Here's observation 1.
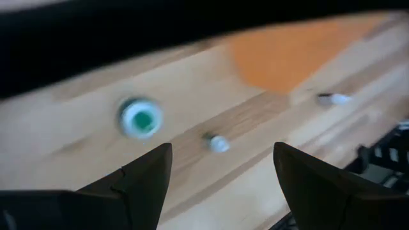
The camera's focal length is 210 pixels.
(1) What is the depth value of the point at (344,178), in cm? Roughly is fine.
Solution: 7 centimetres
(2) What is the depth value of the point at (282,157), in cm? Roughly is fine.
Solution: 9 centimetres
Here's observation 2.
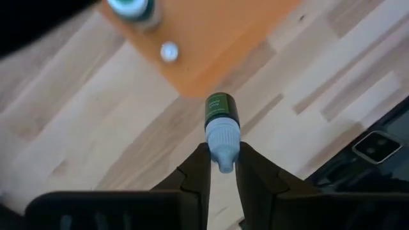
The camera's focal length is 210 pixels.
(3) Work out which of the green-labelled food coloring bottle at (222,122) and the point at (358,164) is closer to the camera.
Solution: the green-labelled food coloring bottle at (222,122)
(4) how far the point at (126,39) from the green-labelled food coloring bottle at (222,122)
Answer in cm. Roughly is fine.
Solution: 19 centimetres
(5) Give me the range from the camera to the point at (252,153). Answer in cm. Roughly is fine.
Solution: 9 centimetres
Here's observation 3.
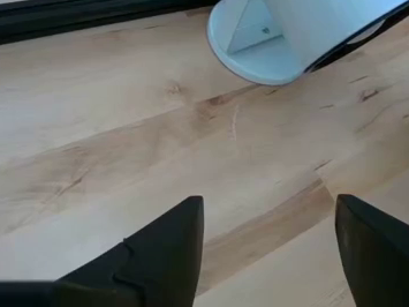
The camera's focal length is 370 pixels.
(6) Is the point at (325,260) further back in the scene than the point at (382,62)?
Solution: nope
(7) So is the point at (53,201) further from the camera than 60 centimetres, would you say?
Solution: nope
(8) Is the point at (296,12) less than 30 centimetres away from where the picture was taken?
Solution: yep
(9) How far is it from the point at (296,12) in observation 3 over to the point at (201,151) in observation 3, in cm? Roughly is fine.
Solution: 12 centimetres
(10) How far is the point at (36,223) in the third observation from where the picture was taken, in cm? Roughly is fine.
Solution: 24 centimetres
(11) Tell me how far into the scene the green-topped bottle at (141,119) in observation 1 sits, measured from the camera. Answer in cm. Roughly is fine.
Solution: 15 centimetres
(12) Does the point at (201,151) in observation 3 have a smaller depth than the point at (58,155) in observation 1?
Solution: nope
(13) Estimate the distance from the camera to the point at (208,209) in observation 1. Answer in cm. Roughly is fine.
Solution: 31 centimetres
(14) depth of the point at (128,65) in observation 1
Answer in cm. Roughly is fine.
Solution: 23 centimetres
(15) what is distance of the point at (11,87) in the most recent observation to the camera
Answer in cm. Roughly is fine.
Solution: 27 centimetres
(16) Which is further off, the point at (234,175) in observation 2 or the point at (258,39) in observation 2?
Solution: the point at (234,175) in observation 2
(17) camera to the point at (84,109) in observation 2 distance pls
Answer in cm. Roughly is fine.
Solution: 26 centimetres
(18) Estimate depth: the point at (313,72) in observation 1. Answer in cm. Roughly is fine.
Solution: 36 centimetres
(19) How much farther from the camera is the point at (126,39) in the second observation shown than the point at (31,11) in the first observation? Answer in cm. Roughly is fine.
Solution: 5 centimetres
